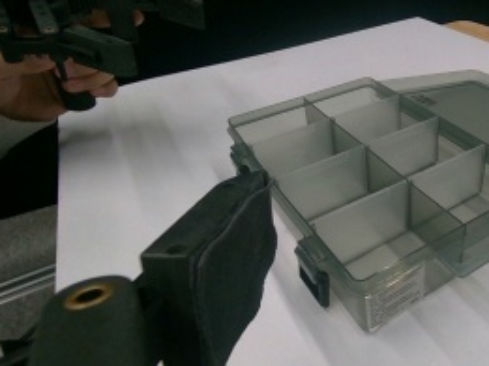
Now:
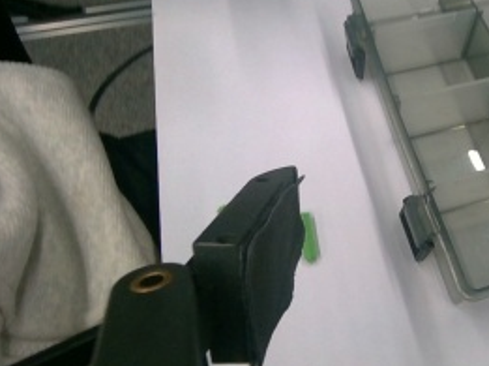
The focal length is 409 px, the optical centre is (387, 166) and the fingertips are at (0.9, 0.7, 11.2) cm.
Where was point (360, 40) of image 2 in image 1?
[243, 158]
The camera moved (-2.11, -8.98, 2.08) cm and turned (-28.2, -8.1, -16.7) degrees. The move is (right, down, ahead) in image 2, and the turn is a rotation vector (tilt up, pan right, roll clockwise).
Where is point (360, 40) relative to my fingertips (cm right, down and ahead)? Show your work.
In image 1: (243, 158)
Lens distortion: small
Without the rotation = (243, 158) rotated by (28.2, 8.1, 16.7) degrees = (329, -97)
Parallax in y = -97 − 40 = -137 px
Pixels from centre = -97 − 166 = -263 px
Depth = (focal length × move down − pixels from centre × move ahead) / parallax = (409 × (-8.98) − (-263) × 2.08) / (-137) = (-3672.82 − (-547.04)) / (-137) = -3125.78 / (-137) = 22.8 cm
Right of the camera = (x − centre x) × depth / focal length = (360 − 387) × 22.8 / 409 = -1.5 cm
Down from the camera = (y − centre y) × depth / focal length = (40 − 166) × 22.8 / 409 = -7.0 cm
Offset = (right, down, depth) − fingertips = (-1.5, -7.0, 22.8) − (0.9, 0.7, 11.2) = (-2.4, -7.7, 11.6) cm
Between the fingers? no
